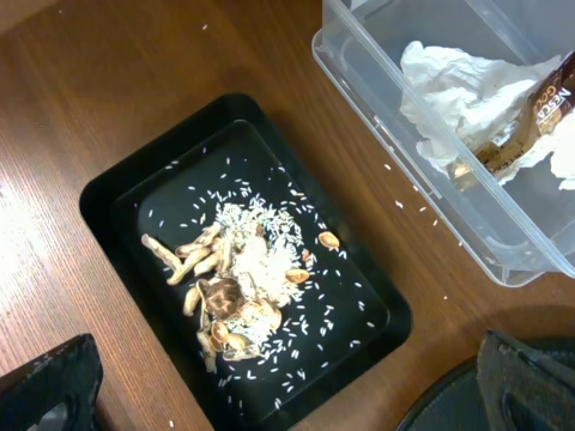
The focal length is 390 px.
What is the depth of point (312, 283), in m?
0.368
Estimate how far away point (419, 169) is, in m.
0.386
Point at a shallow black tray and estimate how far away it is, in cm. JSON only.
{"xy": [143, 199], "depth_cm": 38.4}
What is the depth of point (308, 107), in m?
0.403
